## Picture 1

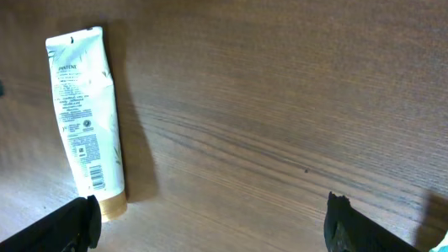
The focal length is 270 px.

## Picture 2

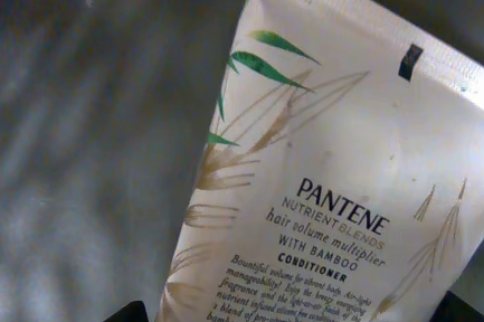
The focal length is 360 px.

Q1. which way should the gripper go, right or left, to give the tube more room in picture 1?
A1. Right.

